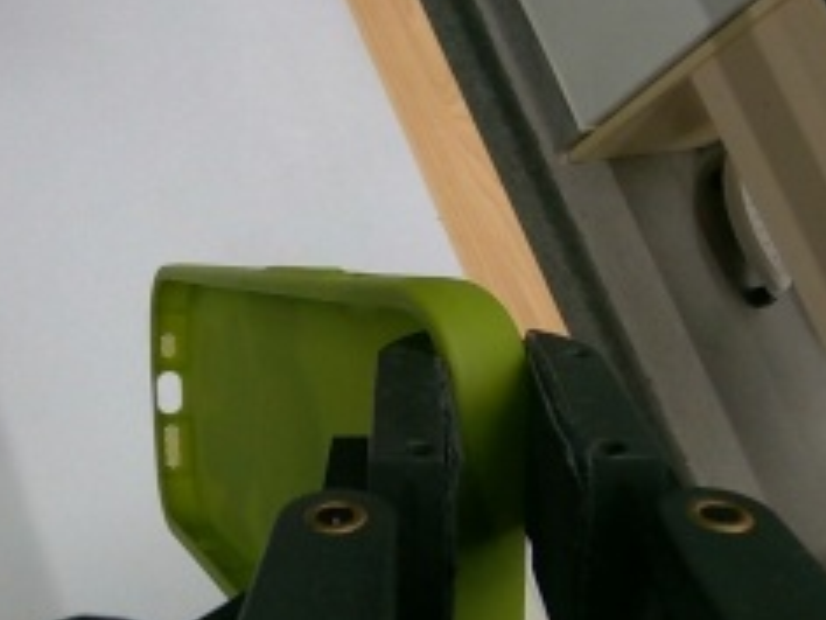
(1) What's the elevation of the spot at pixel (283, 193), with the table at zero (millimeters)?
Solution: 0 mm
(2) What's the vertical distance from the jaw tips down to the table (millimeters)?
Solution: 277 mm
